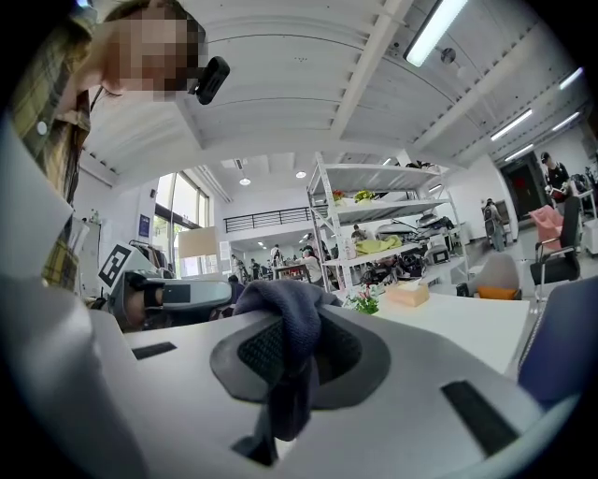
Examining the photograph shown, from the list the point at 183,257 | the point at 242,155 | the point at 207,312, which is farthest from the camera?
the point at 183,257

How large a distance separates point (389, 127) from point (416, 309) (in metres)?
2.756

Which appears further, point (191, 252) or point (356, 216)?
point (191, 252)

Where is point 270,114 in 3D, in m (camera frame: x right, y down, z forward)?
(-0.434, -1.592, 1.491)

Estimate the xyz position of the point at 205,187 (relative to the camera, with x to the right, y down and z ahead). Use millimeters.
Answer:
(-4499, -2231, 5521)

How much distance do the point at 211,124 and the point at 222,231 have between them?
21.021 feet

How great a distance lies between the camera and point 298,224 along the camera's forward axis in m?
7.612

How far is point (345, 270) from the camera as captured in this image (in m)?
1.021

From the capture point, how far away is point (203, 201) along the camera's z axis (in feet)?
19.161

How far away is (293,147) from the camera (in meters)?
1.836

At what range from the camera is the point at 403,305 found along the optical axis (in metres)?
0.608

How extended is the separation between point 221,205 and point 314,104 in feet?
24.144

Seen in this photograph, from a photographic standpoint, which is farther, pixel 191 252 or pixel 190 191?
pixel 190 191

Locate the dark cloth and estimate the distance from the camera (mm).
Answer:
[279,298], 88 mm

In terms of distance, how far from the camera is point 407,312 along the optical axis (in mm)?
530

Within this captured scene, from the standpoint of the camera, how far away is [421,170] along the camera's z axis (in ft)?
4.711

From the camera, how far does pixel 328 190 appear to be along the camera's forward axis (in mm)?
1132

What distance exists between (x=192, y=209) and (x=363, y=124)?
629.5cm
